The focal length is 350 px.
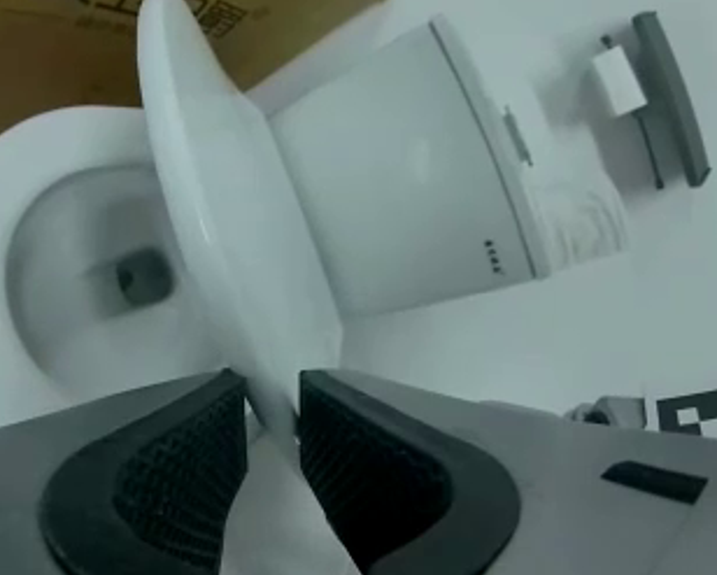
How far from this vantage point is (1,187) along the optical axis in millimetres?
170

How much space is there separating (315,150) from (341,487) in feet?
1.483

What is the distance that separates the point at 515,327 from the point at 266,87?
0.766 metres

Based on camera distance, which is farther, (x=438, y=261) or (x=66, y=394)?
(x=438, y=261)

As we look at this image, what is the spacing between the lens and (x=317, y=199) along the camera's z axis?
0.493 m

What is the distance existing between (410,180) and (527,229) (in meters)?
0.154

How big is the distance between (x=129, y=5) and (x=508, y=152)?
0.517 m

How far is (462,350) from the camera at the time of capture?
78.7cm

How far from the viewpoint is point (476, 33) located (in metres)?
0.562

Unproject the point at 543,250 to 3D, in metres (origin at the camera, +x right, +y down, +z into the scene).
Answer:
(0.225, -0.037, 0.424)

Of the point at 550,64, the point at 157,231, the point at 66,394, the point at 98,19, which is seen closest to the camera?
the point at 66,394

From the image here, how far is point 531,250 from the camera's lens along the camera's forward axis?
0.428 m

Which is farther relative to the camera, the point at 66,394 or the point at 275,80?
the point at 275,80

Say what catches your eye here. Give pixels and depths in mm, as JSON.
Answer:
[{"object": "bowl", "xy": [36, 282], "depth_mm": 260}, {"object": "lid", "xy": [208, 192], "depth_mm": 97}]

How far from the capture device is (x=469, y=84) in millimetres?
378

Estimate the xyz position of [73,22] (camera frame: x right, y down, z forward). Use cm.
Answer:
(-34.3, -32.1, 25.7)

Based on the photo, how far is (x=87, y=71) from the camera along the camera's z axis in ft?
1.182

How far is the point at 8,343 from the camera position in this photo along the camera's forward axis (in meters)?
0.175
